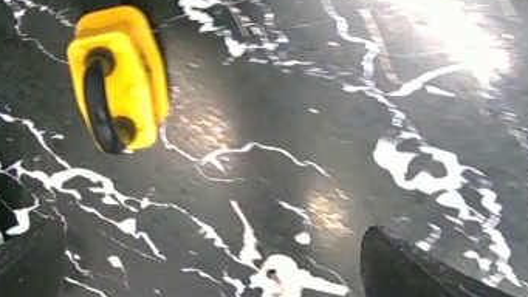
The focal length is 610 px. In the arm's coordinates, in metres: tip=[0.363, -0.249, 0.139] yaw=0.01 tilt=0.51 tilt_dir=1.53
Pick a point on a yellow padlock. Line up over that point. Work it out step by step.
Yellow padlock: at (115, 54)
Going straight down, the gripper lands at: (207, 105)
Gap right in the picture ~ -0.033 m
Gap up in the picture ~ 0.029 m
Picture right, in the arm's axes = (cos(yaw), sin(yaw)) = (cos(0.01), sin(0.01)) = (1.000, 0.010)
Picture up, in the arm's axes = (-sin(yaw), cos(yaw)) = (-0.010, 1.000)
Move = gap right * picture right + gap up * picture up = -0.033 * (1.000, 0.010) + 0.029 * (-0.010, 1.000) = (-0.033, 0.029) m
New position = tip + move = (0.363, -0.249) + (-0.033, 0.029) = (0.330, -0.220) m
Distance to move = sqrt((-0.033)**2 + 0.029**2) = 0.044 m
Lined up before moving (within 0.02 m)? 0.044 >= 0.02, so no
